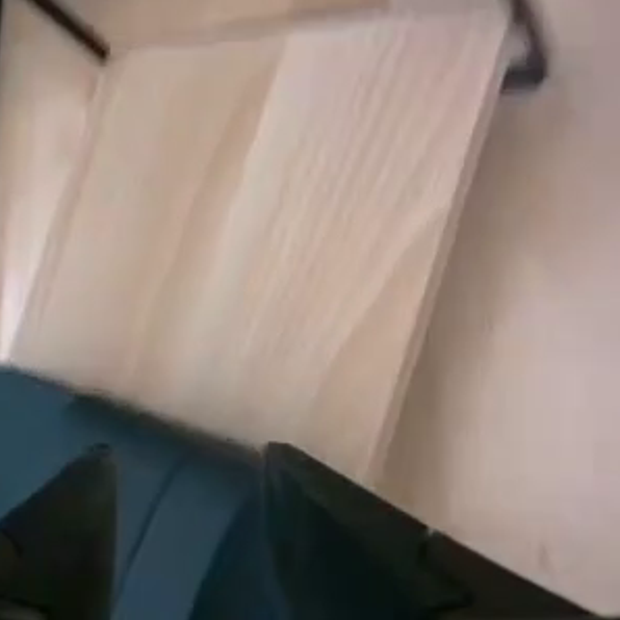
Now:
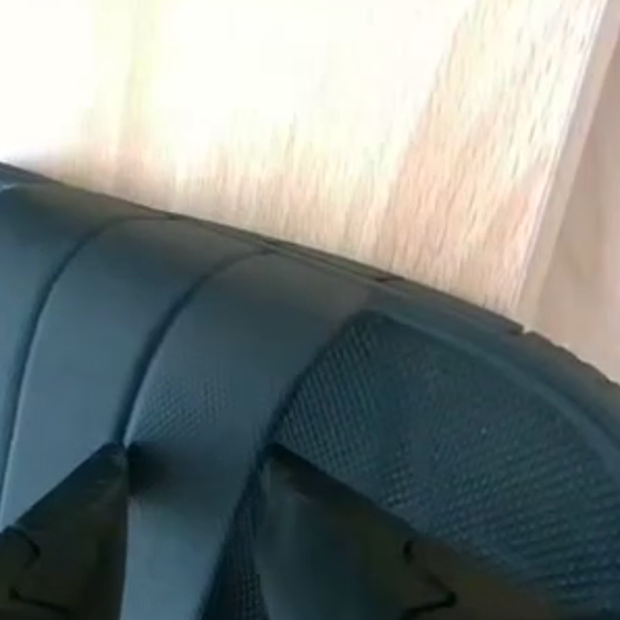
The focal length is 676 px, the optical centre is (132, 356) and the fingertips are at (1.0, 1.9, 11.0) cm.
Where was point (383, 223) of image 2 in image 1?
[307, 424]
